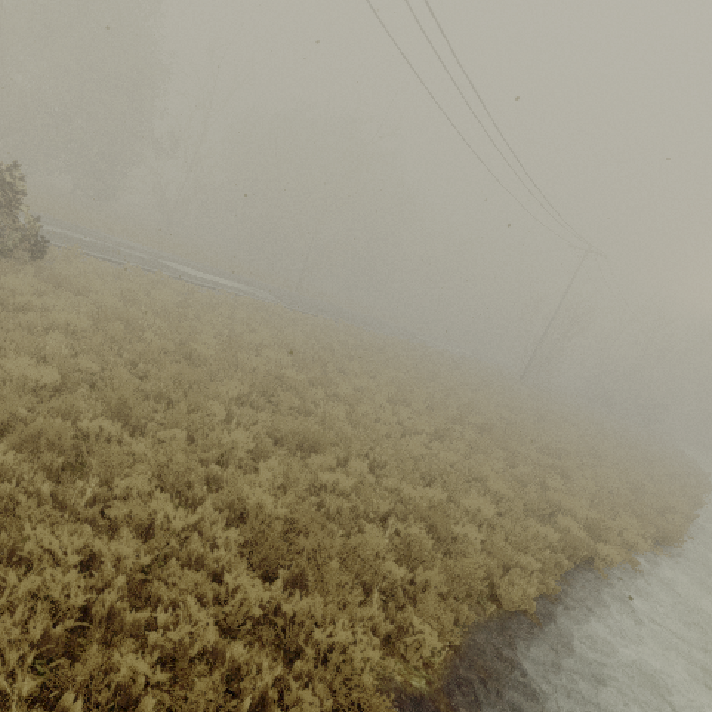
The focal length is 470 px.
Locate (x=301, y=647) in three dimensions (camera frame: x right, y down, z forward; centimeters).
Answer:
(-56, 298, 463)

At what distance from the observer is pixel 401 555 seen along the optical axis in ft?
22.3

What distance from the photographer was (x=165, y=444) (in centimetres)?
662

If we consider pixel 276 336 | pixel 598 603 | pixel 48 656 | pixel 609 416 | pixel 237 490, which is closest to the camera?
pixel 48 656

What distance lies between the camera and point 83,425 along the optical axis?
615cm

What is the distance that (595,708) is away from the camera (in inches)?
228

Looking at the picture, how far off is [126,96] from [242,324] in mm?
23257

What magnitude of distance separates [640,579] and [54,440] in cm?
1175

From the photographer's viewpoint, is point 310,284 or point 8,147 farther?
point 310,284

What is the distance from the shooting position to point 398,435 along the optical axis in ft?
39.1

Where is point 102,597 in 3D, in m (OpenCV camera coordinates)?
(-2.22, 2.12, 3.96)

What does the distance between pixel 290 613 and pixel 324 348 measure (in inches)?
526

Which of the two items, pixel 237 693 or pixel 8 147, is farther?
pixel 8 147

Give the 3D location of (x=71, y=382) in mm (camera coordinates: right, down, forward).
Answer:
(-4604, 451, 7521)

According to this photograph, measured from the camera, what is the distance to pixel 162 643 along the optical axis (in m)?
3.87

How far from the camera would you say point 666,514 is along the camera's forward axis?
15.2m

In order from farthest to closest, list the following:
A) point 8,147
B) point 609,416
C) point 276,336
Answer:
point 609,416 > point 8,147 > point 276,336

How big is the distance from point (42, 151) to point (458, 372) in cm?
3202

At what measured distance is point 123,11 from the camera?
97.5 feet

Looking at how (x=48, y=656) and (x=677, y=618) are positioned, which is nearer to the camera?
(x=48, y=656)
